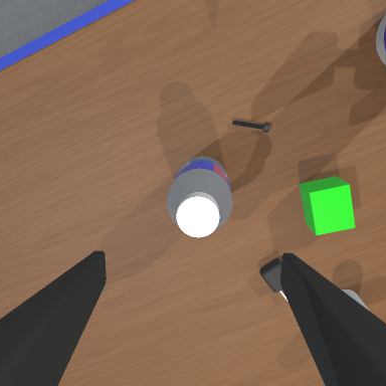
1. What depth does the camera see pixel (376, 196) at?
337 mm
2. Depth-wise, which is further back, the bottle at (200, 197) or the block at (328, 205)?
the block
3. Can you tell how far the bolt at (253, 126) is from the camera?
321 mm
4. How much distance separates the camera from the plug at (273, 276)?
347 mm
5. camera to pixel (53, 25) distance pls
1108 mm
